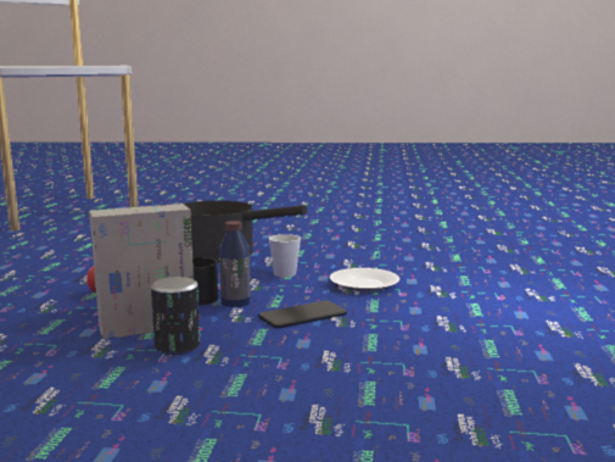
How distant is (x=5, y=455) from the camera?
76.7cm

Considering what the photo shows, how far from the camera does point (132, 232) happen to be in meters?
1.11

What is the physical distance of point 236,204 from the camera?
174.9 centimetres

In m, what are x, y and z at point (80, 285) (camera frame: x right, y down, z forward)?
(-0.483, 0.117, 1.418)

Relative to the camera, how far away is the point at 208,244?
5.209 ft

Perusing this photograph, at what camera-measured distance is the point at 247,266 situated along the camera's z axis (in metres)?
1.29

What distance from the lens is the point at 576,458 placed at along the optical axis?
0.78 metres

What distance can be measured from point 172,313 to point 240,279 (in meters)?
0.25

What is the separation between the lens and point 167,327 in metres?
1.05

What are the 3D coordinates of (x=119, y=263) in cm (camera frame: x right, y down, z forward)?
(-31.2, 5.5, 110.9)

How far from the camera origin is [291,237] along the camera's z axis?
1522mm

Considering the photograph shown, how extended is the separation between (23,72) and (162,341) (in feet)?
3.85

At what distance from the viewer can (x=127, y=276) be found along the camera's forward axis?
44.02 inches

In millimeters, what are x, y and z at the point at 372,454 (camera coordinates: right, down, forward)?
(75, 260, 785)
